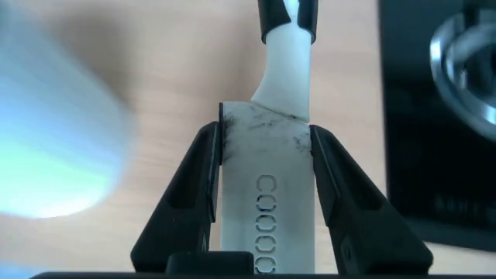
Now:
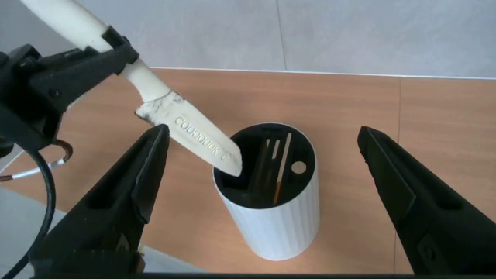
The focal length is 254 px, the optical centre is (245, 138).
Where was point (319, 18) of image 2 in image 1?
out of view
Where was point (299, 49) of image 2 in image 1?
out of view
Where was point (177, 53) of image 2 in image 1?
out of view
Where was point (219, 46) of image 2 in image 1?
out of view
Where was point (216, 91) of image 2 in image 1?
out of view
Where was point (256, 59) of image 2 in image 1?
out of view
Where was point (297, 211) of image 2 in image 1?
out of view
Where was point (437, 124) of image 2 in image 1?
hidden
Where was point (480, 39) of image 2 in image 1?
out of view
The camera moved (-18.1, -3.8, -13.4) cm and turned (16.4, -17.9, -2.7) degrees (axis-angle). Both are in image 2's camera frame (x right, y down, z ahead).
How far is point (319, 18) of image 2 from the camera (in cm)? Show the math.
Same point in image 1: out of view, so can't triangulate
Depth by eye: about 64.9 cm
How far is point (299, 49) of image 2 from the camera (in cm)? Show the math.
Same point in image 1: out of view, so can't triangulate
Depth by eye: about 74.2 cm
